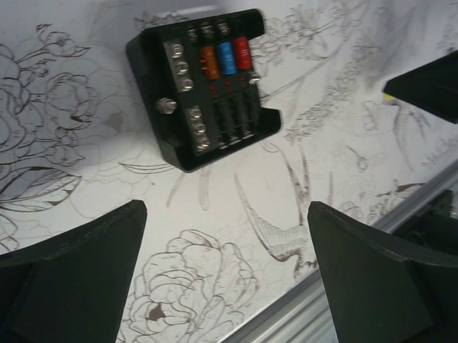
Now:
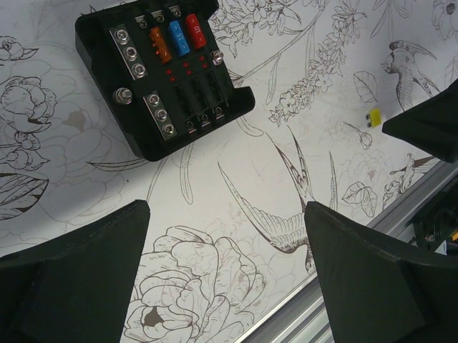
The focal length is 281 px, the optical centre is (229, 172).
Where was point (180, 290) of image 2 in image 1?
[184, 289]
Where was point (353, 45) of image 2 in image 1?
[365, 76]
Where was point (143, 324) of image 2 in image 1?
[147, 318]
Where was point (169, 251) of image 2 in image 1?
[180, 253]
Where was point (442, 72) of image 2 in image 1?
hidden
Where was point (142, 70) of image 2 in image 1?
[190, 85]
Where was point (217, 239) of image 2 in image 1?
[223, 244]
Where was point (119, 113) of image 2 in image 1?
[157, 120]
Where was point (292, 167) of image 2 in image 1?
[297, 183]
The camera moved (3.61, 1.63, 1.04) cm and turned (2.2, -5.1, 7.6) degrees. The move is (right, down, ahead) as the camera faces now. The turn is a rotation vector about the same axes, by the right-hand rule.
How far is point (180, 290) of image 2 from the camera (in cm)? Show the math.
Same point in image 1: (184, 289)
Lens distortion: small
Without the rotation = (184, 289) rotated by (-2.2, 5.1, -7.6) degrees = (225, 304)
Parallax in x = 225 - 180 = 45 px
Pixels from centre = 225 - 229 = -4 px
Depth = (focal length * move right - pixels from centre * move ahead) / parallax = (281 * 3.61 - (-4) * 1.04) / 45 = (1014.41 - (-4.16)) / 45 = 1018.57 / 45 = 22.6 cm
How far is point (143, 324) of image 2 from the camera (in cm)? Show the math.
Same point in image 1: (147, 318)
Lens distortion: small
Without the rotation = (147, 318) rotated by (-2.2, 5.1, -7.6) degrees = (193, 337)
Parallax in x = 193 - 143 = 50 px
Pixels from centre = 193 - 229 = -36 px
Depth = (focal length * move right - pixels from centre * move ahead) / parallax = (281 * 3.61 - (-36) * 1.04) / 50 = (1014.41 - (-37.44)) / 50 = 1051.85 / 50 = 21.0 cm
